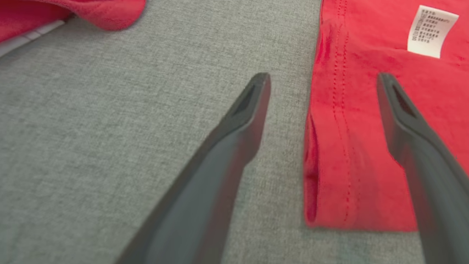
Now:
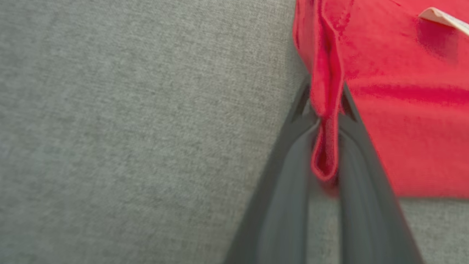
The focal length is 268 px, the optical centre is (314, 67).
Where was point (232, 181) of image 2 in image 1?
out of view
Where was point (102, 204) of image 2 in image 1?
out of view
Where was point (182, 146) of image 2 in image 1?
out of view
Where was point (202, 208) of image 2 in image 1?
out of view
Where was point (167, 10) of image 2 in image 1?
[142, 204]
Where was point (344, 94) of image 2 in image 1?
moved
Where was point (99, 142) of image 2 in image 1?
out of view
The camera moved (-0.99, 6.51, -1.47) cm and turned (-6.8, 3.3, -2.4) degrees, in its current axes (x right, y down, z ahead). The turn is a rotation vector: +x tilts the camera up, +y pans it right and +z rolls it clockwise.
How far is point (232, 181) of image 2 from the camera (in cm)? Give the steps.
In image 1: out of view, so can't triangulate
Depth ~ 9.9 cm
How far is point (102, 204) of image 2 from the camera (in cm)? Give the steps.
In image 1: out of view, so can't triangulate
Depth ~ 8.6 cm
